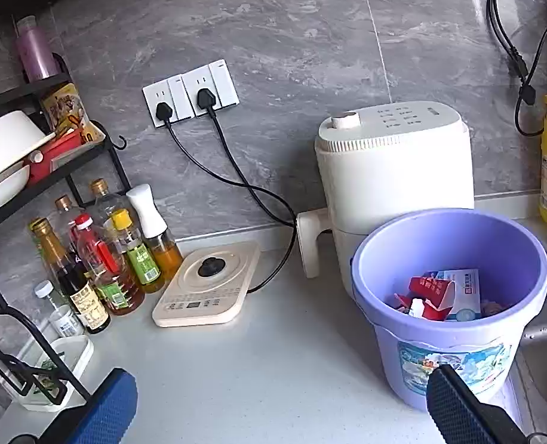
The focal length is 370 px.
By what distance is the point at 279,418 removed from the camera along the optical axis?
1.298 ft

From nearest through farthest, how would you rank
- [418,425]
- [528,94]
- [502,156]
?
[418,425]
[528,94]
[502,156]

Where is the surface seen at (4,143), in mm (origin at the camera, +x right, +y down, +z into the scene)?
(-370, -120, 400)

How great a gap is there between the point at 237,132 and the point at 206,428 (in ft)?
1.65

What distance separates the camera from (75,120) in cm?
67.2

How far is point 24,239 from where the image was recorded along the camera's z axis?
63.8 centimetres

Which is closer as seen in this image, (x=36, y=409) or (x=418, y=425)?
(x=418, y=425)

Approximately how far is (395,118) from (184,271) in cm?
49.9

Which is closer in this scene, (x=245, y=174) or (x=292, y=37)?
(x=292, y=37)

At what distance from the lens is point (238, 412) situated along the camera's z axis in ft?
1.38

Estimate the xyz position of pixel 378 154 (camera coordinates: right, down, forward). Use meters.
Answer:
(0.117, -0.078, 0.400)

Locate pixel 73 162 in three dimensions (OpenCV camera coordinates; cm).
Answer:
(-36.0, -11.7, 58.9)

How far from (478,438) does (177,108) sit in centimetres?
68.9

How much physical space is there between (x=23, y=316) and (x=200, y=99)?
0.46 metres

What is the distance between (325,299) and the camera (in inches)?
22.70

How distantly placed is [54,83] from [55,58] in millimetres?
68

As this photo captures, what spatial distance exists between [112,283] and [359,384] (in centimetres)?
50.4

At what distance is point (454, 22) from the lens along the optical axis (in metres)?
0.49

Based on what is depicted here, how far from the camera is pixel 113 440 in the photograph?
8.2 centimetres

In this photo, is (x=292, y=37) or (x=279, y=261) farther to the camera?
(x=279, y=261)

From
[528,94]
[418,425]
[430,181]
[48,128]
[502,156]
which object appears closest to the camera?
[418,425]

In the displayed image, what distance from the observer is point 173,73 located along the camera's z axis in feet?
2.08

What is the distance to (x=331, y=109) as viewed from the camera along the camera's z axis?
0.62 metres
